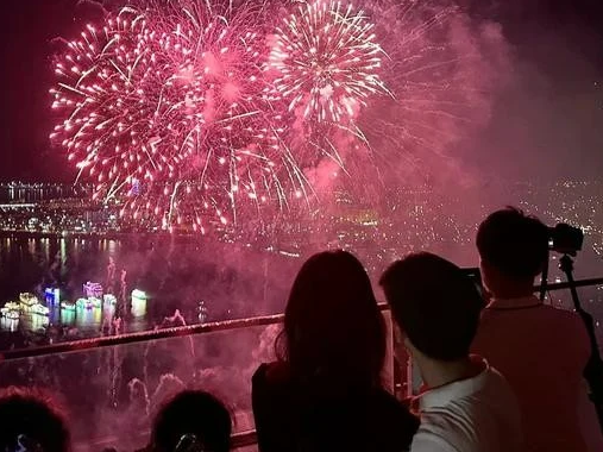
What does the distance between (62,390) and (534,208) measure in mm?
24897

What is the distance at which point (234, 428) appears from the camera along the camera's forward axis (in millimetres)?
1908

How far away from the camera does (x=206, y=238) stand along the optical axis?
61203 mm

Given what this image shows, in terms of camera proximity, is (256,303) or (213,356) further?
(256,303)

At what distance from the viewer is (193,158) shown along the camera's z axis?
1628 centimetres

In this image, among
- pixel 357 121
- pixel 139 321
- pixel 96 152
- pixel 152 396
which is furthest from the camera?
pixel 139 321

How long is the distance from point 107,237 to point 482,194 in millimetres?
35091

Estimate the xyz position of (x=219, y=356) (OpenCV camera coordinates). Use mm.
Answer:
(-3900, 6106, 33012)

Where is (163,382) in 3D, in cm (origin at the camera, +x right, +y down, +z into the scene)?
(-587, 661, 2959)

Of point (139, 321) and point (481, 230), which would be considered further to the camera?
point (139, 321)

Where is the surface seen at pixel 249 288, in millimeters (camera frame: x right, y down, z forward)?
(-3331, 3899, 43922)

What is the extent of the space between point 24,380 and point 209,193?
12162 mm

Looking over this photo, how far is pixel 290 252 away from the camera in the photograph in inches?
1843

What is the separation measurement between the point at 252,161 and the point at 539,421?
1685 cm

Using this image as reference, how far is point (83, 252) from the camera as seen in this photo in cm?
5820

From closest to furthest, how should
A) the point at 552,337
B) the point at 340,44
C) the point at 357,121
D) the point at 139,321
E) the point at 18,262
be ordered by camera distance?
the point at 552,337
the point at 340,44
the point at 357,121
the point at 139,321
the point at 18,262

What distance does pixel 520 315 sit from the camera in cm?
193

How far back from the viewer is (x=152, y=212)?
6473cm

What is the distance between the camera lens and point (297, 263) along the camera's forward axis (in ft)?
144

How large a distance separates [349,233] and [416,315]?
43146 mm

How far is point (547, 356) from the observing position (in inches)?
75.3

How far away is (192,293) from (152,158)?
30446 millimetres

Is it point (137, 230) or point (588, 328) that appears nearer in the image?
point (588, 328)
